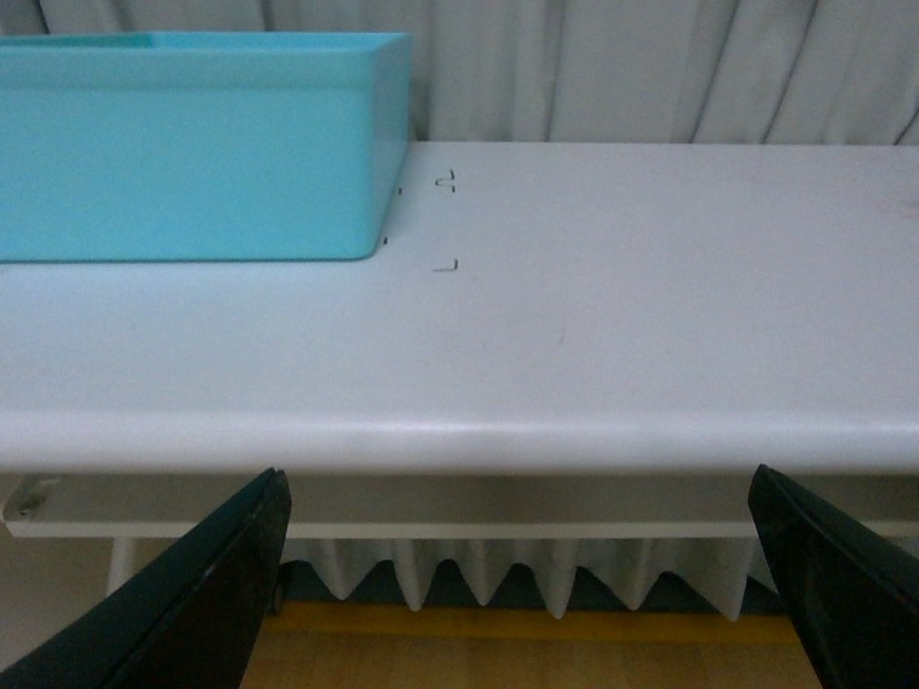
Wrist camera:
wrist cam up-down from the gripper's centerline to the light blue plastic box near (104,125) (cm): 2.4 up
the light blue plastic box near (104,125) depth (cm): 29.7
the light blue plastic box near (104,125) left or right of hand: left
